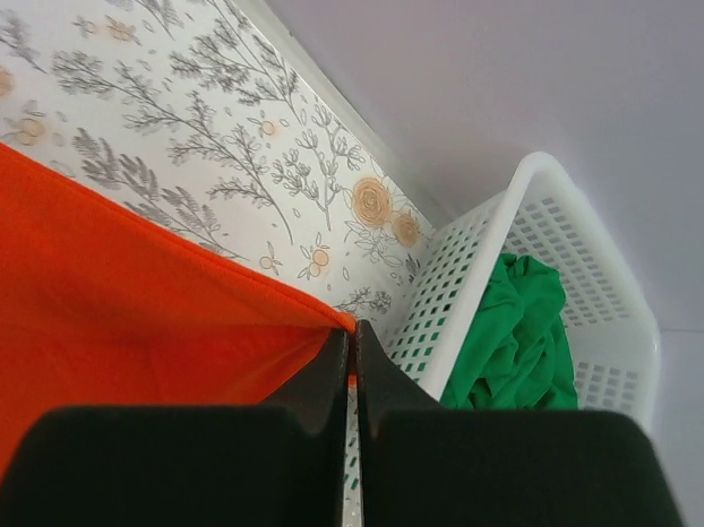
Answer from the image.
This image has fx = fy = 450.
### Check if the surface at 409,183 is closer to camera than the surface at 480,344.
no

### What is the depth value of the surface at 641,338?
around 16.0 inches

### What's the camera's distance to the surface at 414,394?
around 3.4 inches

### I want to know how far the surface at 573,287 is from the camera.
around 15.6 inches

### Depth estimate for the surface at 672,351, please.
around 15.9 inches

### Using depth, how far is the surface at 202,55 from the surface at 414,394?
around 10.3 inches

